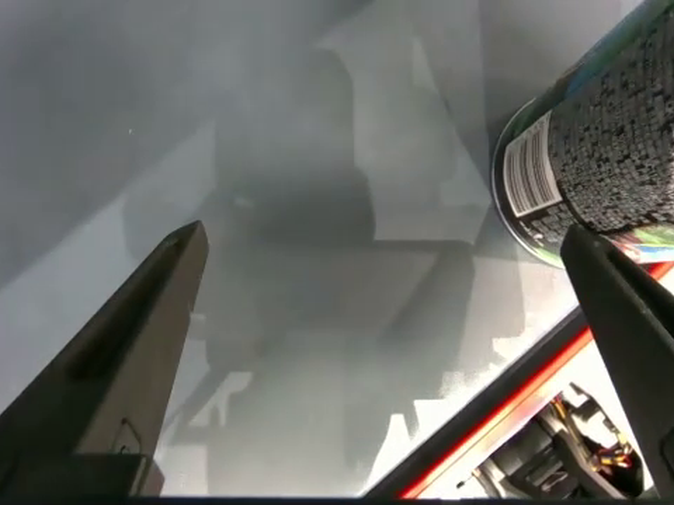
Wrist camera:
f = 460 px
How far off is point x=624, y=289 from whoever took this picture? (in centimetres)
Approximately 9.5cm
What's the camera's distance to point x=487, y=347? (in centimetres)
Approximately 16.0cm
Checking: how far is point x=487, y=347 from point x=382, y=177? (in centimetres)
Approximately 7.1cm
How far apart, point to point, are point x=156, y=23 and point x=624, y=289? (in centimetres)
Approximately 17.9cm
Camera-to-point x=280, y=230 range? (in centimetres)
Approximately 16.7cm
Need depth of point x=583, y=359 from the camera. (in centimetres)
Approximately 16.1cm
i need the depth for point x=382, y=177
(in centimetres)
Approximately 16.7cm
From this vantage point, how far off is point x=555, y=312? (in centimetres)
Approximately 16.1cm
